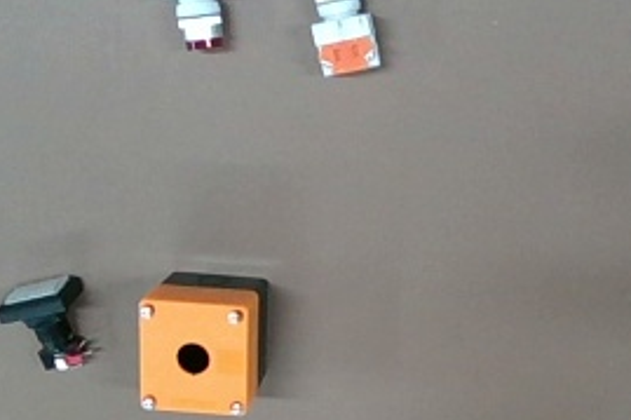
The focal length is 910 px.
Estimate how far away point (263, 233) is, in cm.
63.6
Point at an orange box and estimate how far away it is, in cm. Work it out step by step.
Position in the image: (202, 322)
Opposite edges: (140, 340), (266, 346)
Apparent size = sqrt((266 - 140)**2 + (346 - 340)**2) = 126 px
True size ~ 8.2 cm
Distance from the camera = focal length * true size / apparent size = 910 * 8.2 / 126 = 59.2 cm
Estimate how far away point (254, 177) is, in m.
0.627
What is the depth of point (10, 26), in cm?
60.6
